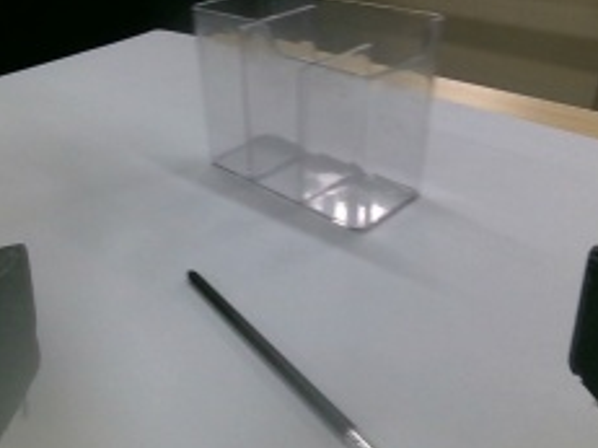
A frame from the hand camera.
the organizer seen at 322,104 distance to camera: 276 mm.
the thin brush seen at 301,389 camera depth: 211 mm.
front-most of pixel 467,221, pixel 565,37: Pixel 467,221.
